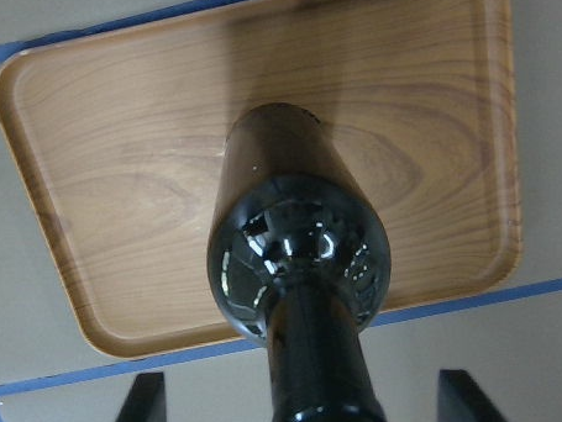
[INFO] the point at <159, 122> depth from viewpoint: 14 in
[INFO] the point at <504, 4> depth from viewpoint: 13 in
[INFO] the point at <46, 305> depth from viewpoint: 16 in
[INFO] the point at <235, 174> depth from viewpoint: 10 in
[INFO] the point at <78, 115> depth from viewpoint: 14 in
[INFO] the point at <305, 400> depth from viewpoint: 6 in
